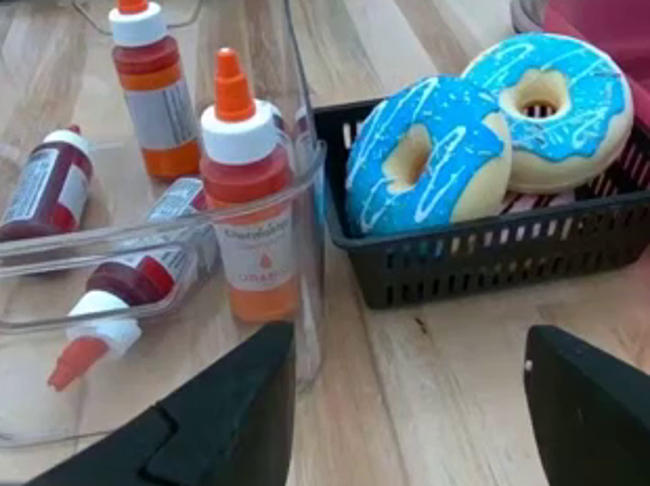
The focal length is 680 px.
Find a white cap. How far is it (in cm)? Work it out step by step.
Location: (237, 141)
Opposite edges: (204, 139), (278, 127)
Span in the image = sqrt((278 - 204)**2 + (139 - 127)**2) = 75 px
True span ~ 2.8 cm
Distance from the camera = focal length * true span / span in the image = 680 * 2.8 / 75 = 25.4 cm
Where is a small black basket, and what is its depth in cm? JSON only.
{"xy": [583, 235], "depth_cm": 29.6}
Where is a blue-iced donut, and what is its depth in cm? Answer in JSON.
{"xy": [428, 160], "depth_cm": 28.3}
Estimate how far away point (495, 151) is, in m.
0.27
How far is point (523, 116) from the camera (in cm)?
32.1
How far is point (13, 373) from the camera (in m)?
0.25
